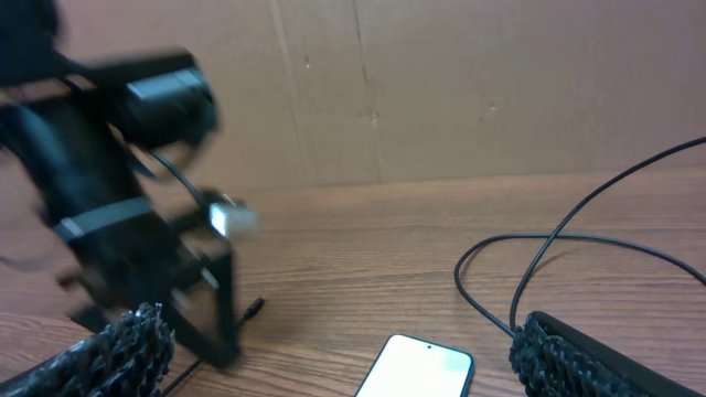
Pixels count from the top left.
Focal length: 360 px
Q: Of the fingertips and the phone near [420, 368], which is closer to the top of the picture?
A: The fingertips.
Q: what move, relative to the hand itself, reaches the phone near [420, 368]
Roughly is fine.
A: 5 cm to the right; 17 cm down; 13 cm forward.
